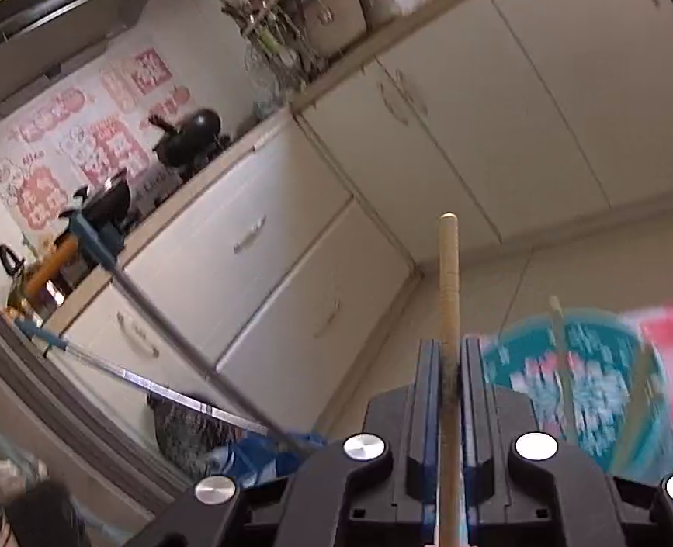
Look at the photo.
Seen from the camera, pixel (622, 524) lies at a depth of 5.9cm.
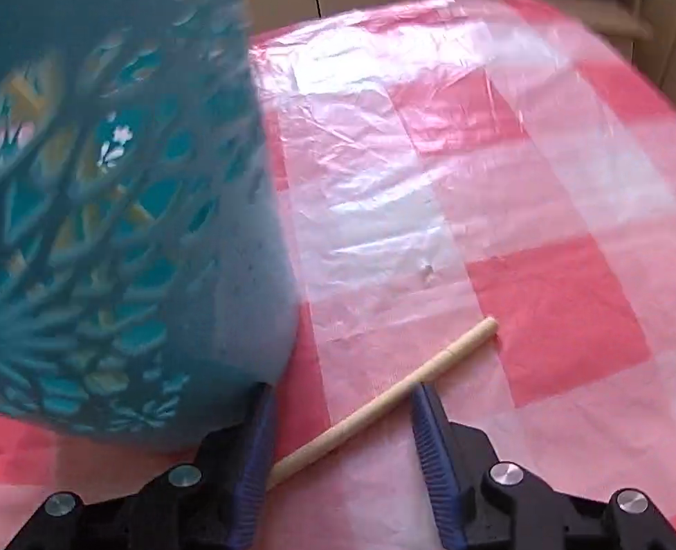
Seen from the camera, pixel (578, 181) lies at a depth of 16.2cm.
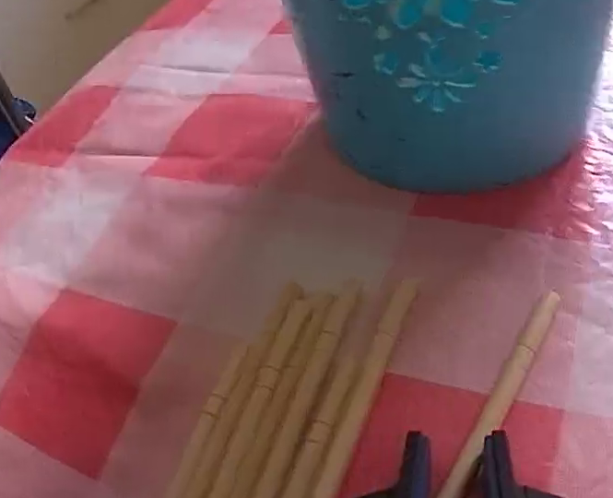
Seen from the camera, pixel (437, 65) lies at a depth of 14.1cm.
